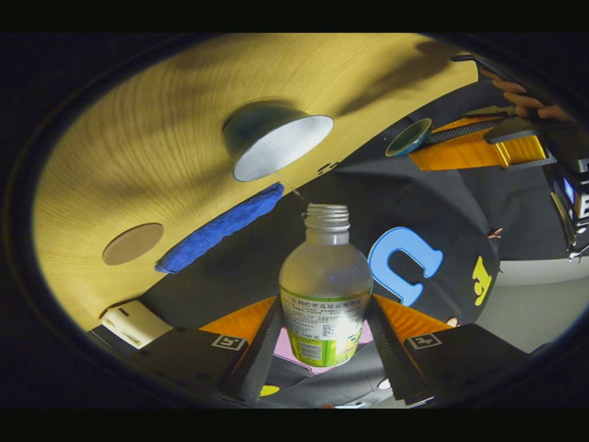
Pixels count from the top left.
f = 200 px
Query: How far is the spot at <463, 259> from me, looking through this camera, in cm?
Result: 47.3
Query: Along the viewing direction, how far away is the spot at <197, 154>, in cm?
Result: 15.0
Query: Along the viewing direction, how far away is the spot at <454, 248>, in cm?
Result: 48.9
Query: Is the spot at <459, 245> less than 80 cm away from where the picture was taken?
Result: Yep
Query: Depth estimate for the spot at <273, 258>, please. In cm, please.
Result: 53.1
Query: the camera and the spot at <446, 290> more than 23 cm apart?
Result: Yep
